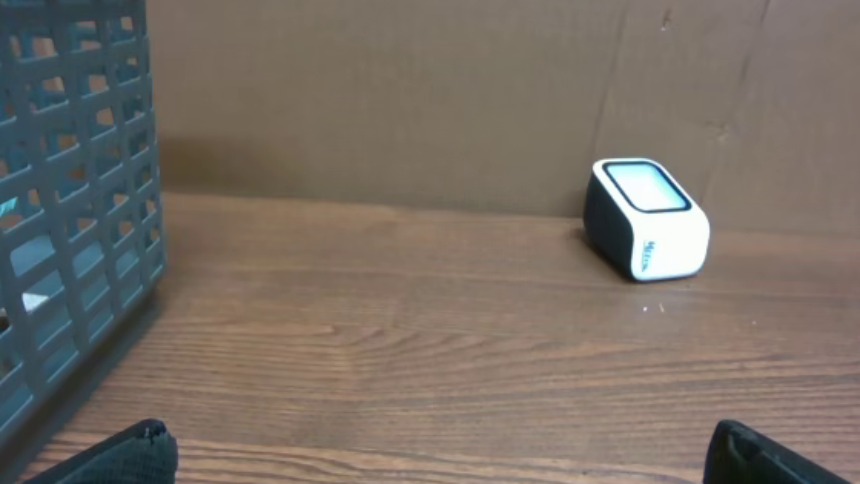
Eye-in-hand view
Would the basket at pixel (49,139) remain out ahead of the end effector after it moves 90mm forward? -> yep
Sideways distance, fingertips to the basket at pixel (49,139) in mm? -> 190mm left
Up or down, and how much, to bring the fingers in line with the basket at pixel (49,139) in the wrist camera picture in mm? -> 24mm up
